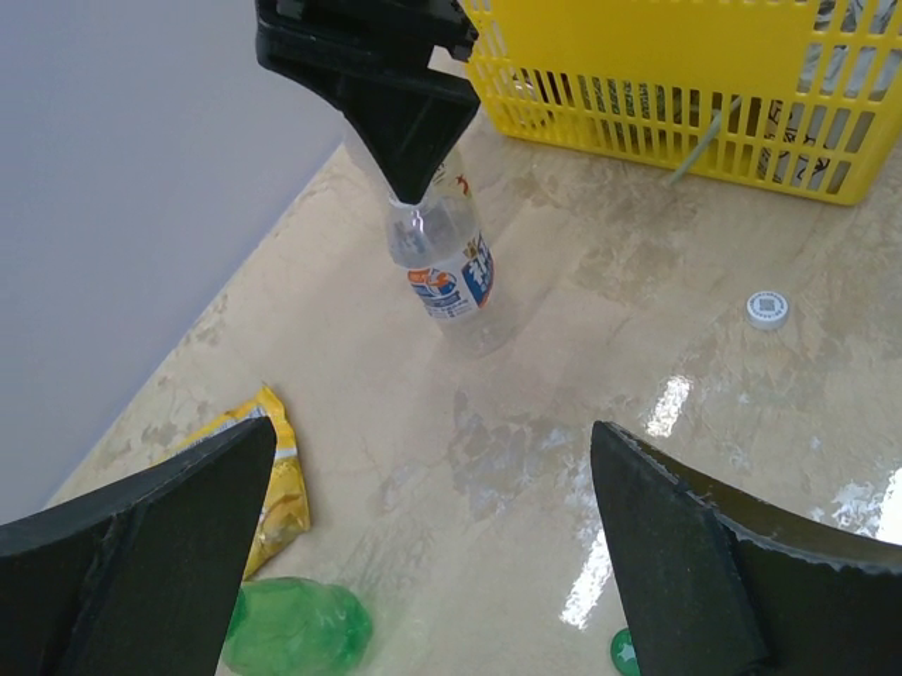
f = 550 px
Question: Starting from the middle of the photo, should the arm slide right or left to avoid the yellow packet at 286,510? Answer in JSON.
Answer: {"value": "right"}

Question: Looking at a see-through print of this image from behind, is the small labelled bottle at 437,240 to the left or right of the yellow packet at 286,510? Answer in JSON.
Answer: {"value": "left"}

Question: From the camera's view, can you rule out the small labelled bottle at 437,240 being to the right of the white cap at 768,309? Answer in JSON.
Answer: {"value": "yes"}

